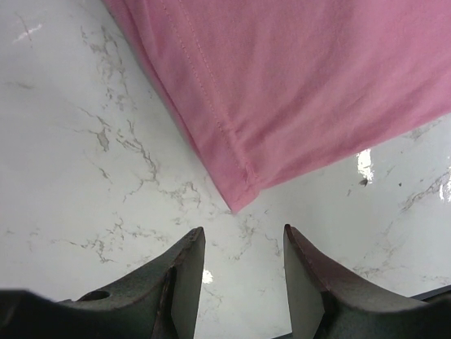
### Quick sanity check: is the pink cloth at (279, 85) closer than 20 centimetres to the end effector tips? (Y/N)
Y.

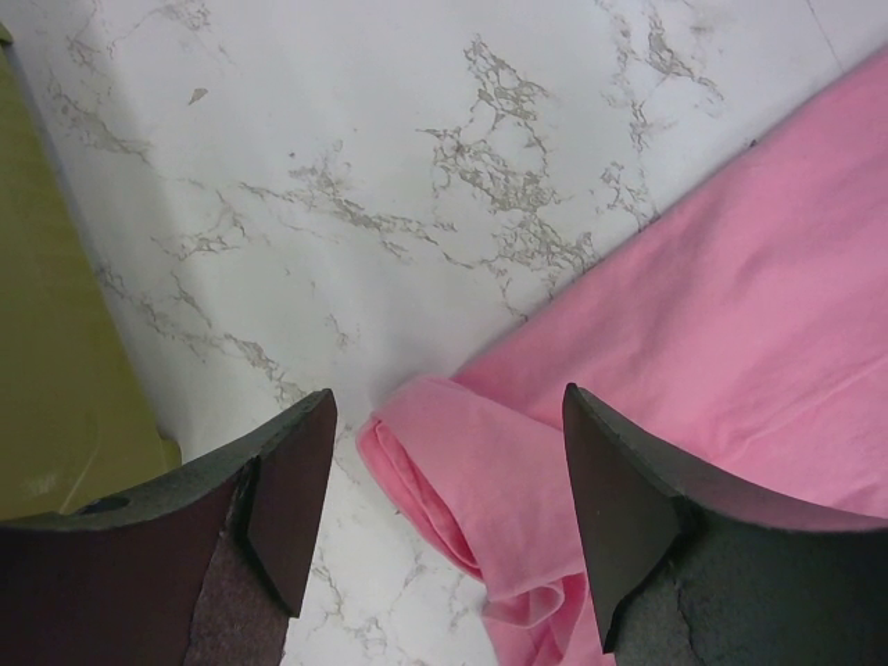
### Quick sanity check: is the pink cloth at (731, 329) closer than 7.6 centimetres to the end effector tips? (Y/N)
N.

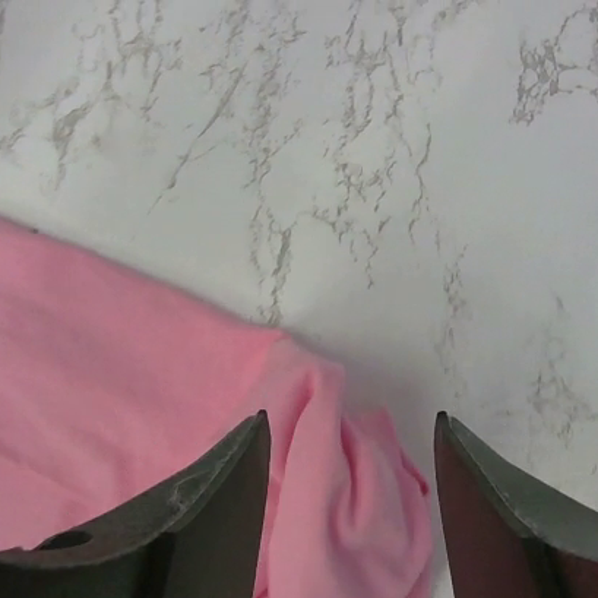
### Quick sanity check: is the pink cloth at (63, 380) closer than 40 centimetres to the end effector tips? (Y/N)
Y.

